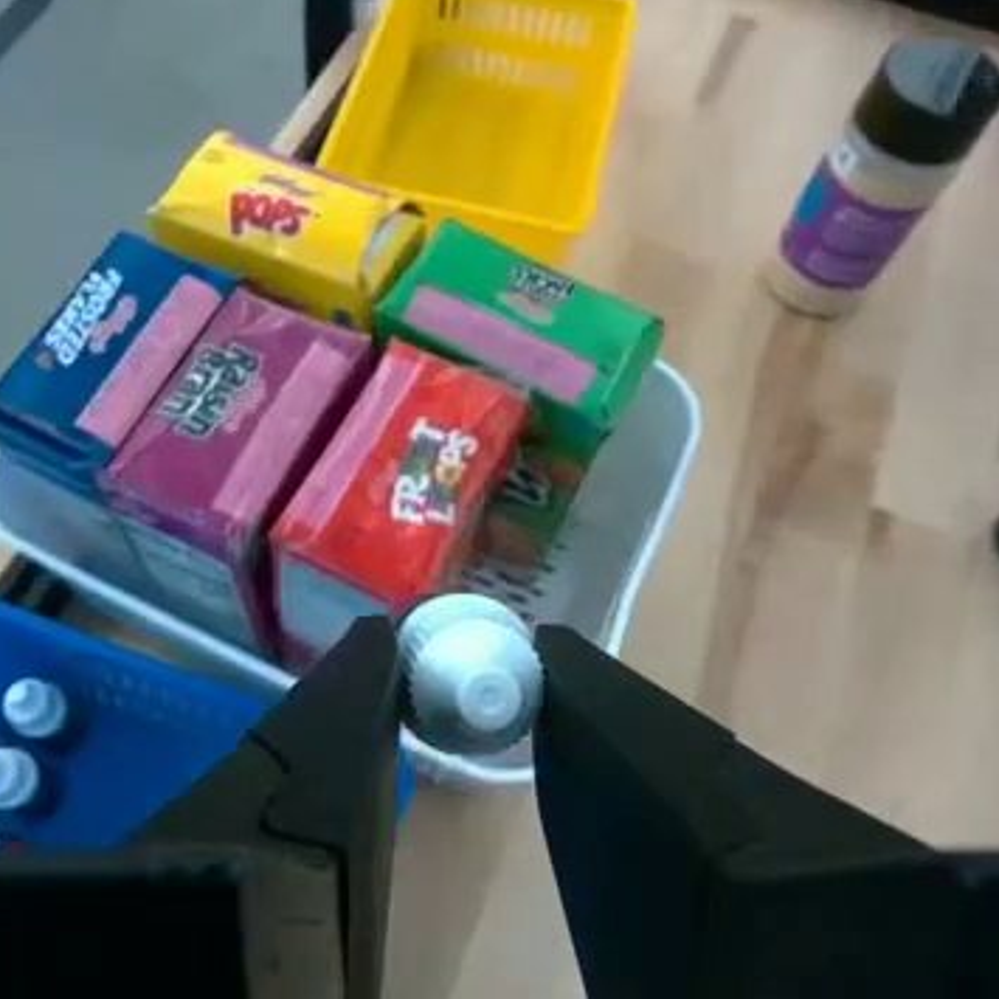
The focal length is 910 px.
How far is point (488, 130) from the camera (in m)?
0.453
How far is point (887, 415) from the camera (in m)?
0.388
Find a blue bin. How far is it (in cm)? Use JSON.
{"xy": [80, 747], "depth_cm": 31.5}
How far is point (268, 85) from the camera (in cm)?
163.8
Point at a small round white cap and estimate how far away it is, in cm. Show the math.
Location: (468, 671)
Endpoints: (464, 595), (480, 755)
Size in pixels = sqrt((480 - 464)^2 + (755 - 595)^2) = 161 px
True size: about 1.8 cm
Depth = focal length * true size / size in pixels = 910 * 1.8 / 161 = 10.2 cm
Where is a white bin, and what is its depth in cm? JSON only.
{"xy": [654, 468], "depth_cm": 30.0}
